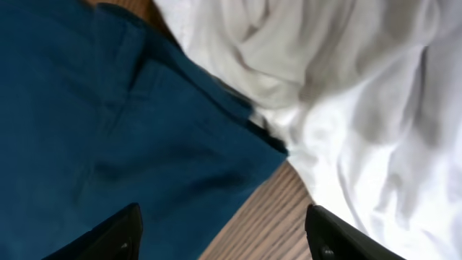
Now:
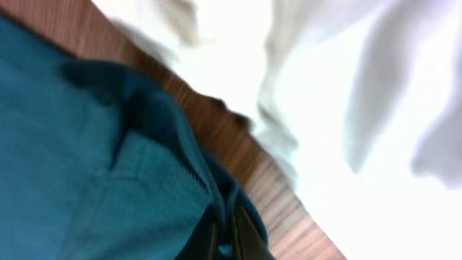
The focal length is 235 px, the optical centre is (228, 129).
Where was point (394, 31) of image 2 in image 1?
[375, 92]
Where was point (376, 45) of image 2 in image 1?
[366, 99]
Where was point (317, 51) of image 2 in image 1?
[331, 101]
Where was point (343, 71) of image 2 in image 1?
[347, 113]
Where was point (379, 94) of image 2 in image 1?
[369, 128]
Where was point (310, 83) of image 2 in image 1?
[326, 119]
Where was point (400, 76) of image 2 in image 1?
[381, 118]
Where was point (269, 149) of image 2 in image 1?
[295, 164]
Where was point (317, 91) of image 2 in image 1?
[331, 124]
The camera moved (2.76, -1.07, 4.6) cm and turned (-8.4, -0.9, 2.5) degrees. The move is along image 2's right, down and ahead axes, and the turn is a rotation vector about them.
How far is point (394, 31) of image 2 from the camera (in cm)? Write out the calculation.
In image 1: (375, 92)
Lens distortion: small
Corrected for the turn = (375, 92) rotated by (8.4, 0.9, -2.5) degrees = (383, 48)
Parallax in y = 48 - 31 = 17 px
Pixels from centre = 48 - 129 = -81 px
Depth = (focal length · move down - pixels from centre · move ahead) / parallax = (235 · (-1.07) - (-81) · 4.6) / 17 = (-251.45 - (-372.6)) / 17 = 121.15 / 17 = 7.1 cm
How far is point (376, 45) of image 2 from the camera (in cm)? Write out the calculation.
In image 1: (366, 99)
Lens distortion: small
Corrected for the turn = (366, 99) rotated by (8.4, 0.9, -2.5) degrees = (373, 56)
Parallax in y = 56 - 45 = 11 px
Pixels from centre = 56 - 129 = -73 px
Depth = (focal length · move down - pixels from centre · move ahead) / parallax = (235 · (-1.07) - (-73) · 4.6) / 11 = (-251.45 - (-335.8)) / 11 = 84.35 / 11 = 7.7 cm
